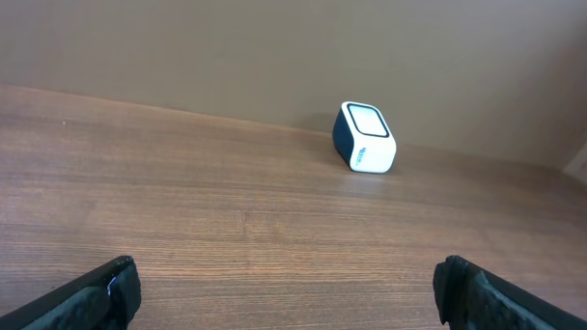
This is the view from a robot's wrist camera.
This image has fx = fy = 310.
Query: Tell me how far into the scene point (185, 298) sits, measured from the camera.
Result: About 0.271 meters.
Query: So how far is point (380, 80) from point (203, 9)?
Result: I get 0.359 meters.
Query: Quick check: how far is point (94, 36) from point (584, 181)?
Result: It's about 1.183 meters.
